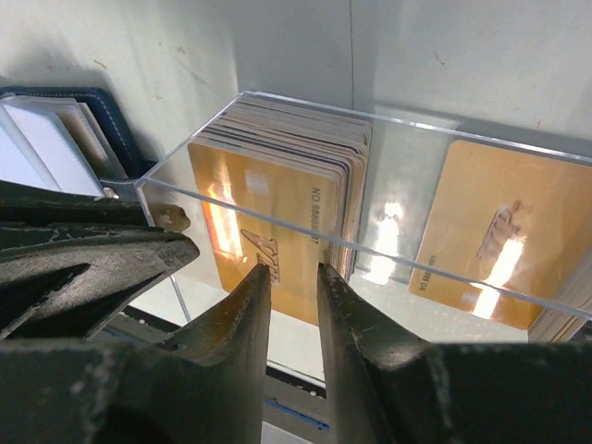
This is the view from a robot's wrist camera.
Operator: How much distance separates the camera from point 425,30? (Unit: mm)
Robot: 117 millimeters
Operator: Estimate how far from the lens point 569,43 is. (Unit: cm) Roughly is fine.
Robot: 11 centimeters
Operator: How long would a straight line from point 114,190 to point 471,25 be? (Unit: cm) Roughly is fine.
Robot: 18 centimeters
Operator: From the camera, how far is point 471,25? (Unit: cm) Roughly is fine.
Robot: 11 centimeters
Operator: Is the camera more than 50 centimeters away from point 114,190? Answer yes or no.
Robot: no
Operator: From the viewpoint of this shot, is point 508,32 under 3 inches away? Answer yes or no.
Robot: no
